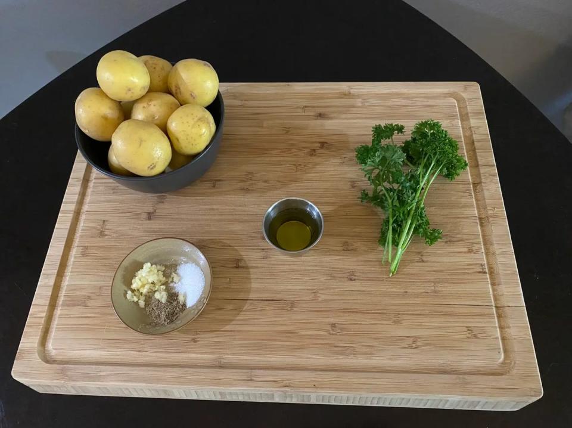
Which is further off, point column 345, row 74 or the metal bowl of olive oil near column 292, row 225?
Point column 345, row 74 is farther.
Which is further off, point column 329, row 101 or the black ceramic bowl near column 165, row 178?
Point column 329, row 101 is farther.
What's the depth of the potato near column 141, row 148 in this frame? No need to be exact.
0.60 m from the camera.
